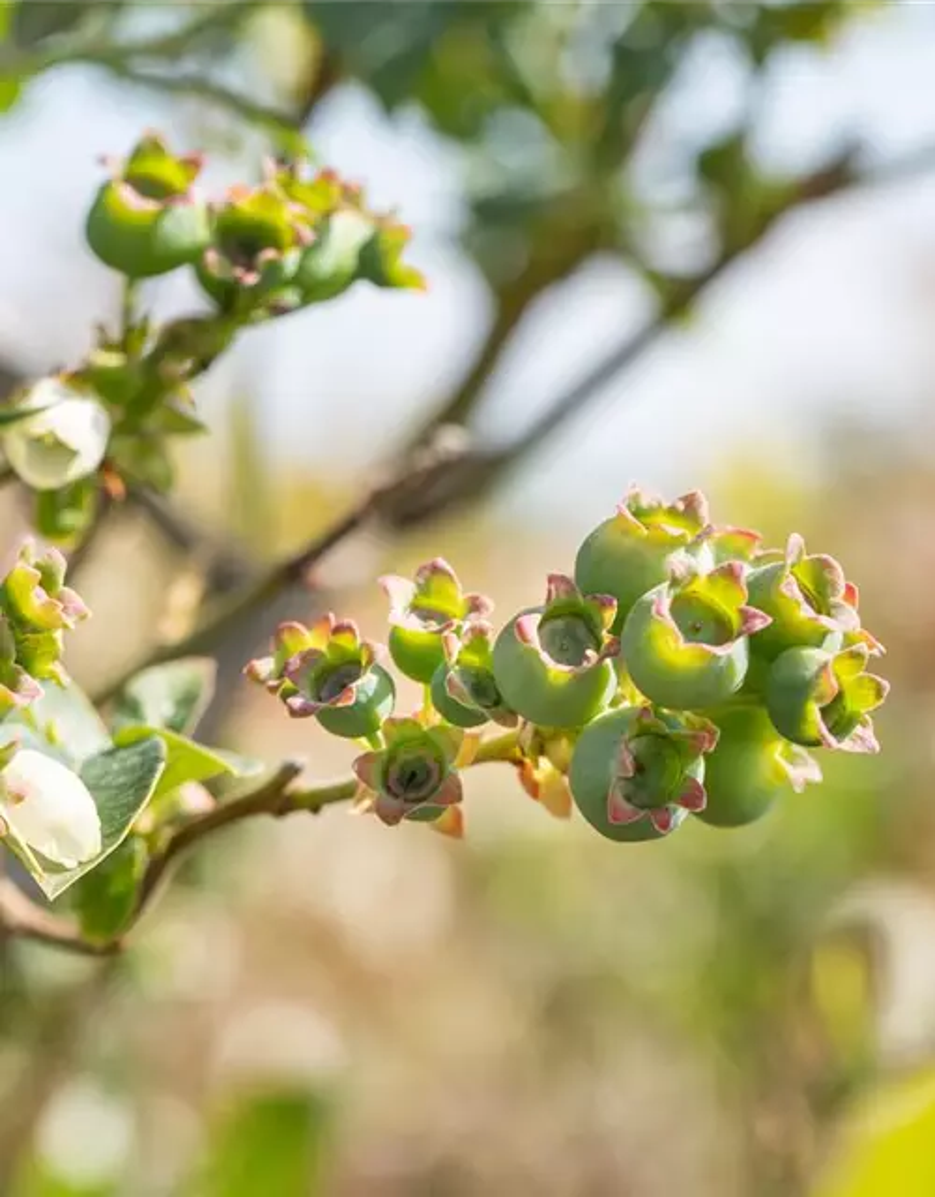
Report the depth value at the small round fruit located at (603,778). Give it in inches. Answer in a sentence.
The z-distance from the camera to the small round fruit located at (603,778) is 6.7in.
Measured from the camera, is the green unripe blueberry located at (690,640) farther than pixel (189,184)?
No
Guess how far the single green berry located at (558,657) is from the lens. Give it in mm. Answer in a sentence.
The single green berry located at (558,657) is at a depth of 174mm.
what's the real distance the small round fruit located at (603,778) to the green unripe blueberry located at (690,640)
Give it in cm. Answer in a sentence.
The vector from the small round fruit located at (603,778) to the green unripe blueberry located at (690,640) has a length of 1.1cm.
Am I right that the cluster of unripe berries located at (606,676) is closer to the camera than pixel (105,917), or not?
Yes
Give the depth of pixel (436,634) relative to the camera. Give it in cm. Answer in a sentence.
The depth of pixel (436,634) is 18.3cm.
